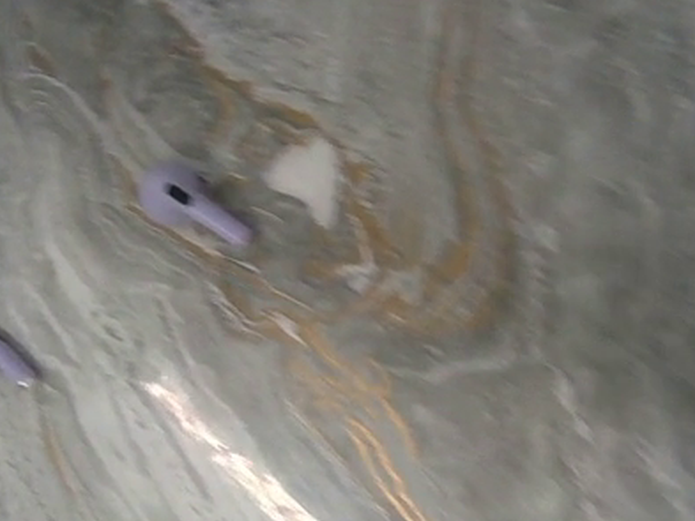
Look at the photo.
Q1. Guess how far point (246, 313) is from the lens. No need to be exact. Don't use digits.
A1. One hundred seventy-six millimetres.

Q2. Guess how far point (687, 193) is from the lens. No need to be exact. Don't use digits.
A2. One hundred forty-three millimetres.

Q3. Guess how far point (225, 82) is from the lens. No need to be exact. Don't use digits.
A3. One hundred eighty millimetres.

Q4. Guess how far point (119, 140) is from the lens. No need to be exact. Don't use digits.
A4. One hundred ninety-one millimetres.

Q5. Guess how far point (588, 23) is from the lens. No need to be exact. Don't use digits.
A5. One hundred fifty-one millimetres.

Q6. Guess how far point (354, 4) is from the lens. No need to be exact. Don't use digits.
A6. One hundred sixty-nine millimetres.

